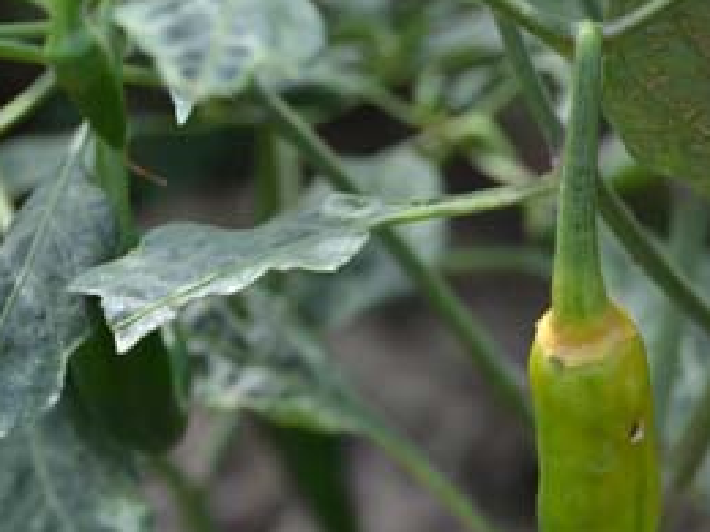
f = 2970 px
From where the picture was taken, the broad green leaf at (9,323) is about 39.7 cm away.
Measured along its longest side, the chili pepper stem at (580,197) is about 3.8 cm.
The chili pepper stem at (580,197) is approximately 0.5 cm in width.
